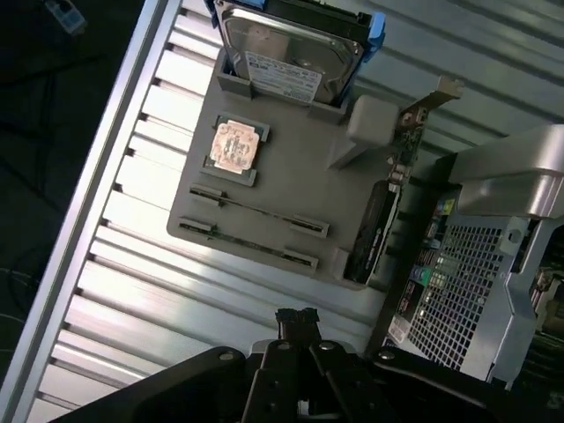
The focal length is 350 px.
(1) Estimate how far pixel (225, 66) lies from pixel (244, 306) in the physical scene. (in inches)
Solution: Pixel (225, 66) lies at a distance from pixel (244, 306) of about 9.5 inches.
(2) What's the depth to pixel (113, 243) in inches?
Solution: The range from the camera to pixel (113, 243) is 14.5 inches.
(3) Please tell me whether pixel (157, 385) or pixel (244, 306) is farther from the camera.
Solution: As for pixel (157, 385) and pixel (244, 306), the farther away is pixel (244, 306).
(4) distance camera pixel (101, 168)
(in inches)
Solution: The camera is separated from pixel (101, 168) by 14.5 inches.
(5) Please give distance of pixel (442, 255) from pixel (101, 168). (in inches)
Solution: Taking depth into account, pixel (442, 255) and pixel (101, 168) are 13.8 inches apart.
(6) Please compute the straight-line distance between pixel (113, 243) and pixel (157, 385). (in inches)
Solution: The real-world distance between pixel (113, 243) and pixel (157, 385) is approximately 12.6 inches.
